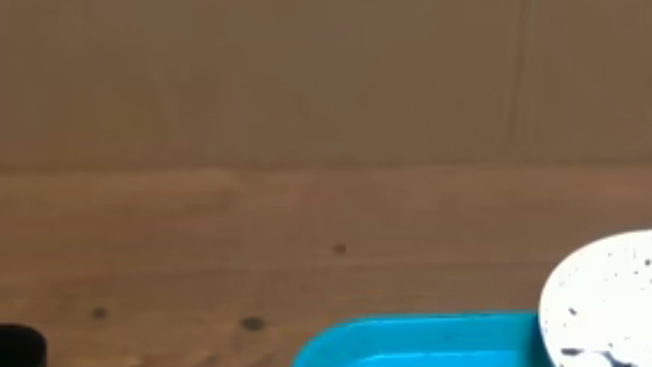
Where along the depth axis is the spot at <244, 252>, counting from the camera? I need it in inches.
approximately 19.5 inches
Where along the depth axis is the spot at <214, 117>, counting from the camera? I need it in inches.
approximately 24.1 inches
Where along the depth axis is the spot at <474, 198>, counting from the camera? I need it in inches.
approximately 22.2 inches
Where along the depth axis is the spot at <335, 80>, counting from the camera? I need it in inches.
approximately 23.7 inches
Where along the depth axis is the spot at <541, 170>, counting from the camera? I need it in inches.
approximately 24.0 inches
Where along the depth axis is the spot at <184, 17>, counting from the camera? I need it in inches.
approximately 23.0 inches
